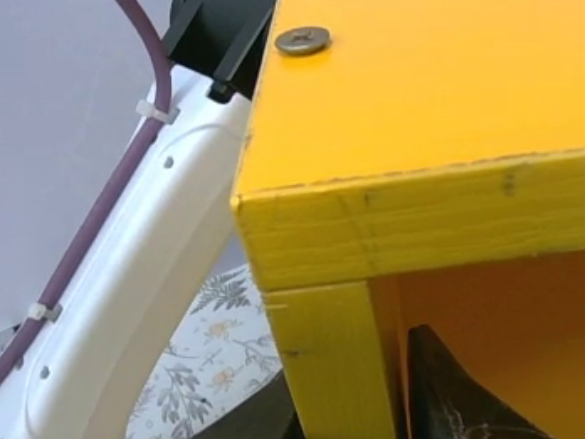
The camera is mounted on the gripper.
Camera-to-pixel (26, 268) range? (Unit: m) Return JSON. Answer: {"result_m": 0.617}
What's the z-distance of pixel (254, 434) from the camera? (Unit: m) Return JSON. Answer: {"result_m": 0.086}
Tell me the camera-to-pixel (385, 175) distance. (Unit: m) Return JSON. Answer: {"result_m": 0.069}
